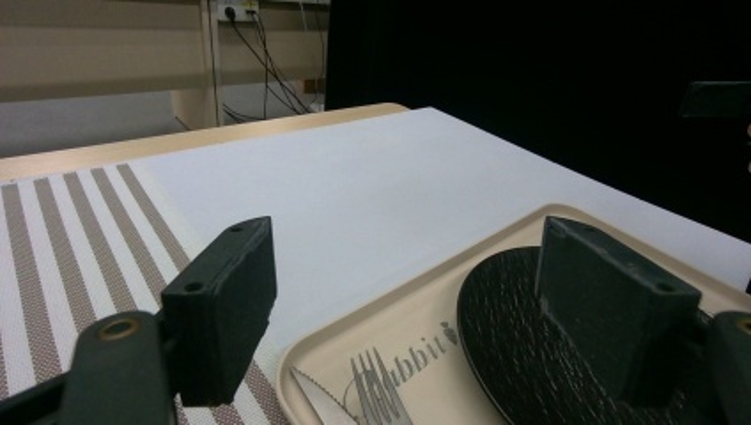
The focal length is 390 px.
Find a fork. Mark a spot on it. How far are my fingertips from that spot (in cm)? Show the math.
Where the fingertips would meet: pixel (408, 238), depth ≈ 11.4 cm
Fork: pixel (371, 385), depth ≈ 23.3 cm
Forward = object depth − fingertip depth = 23.3 − 11.4 = 11.9 cm
Right of the fingertips ≈ -1.2 cm
Down from the fingertips ≈ 9.7 cm
Straight-line distance = √(forward² + right² + down²) = √(11.9² + (-1.2)² + 9.7²) = 15.4 cm
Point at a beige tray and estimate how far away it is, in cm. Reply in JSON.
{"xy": [402, 323], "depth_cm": 27.7}
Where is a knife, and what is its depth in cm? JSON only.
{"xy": [316, 394], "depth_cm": 22.3}
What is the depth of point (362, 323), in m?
0.27
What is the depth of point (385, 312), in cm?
28.3
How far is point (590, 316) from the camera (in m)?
0.07
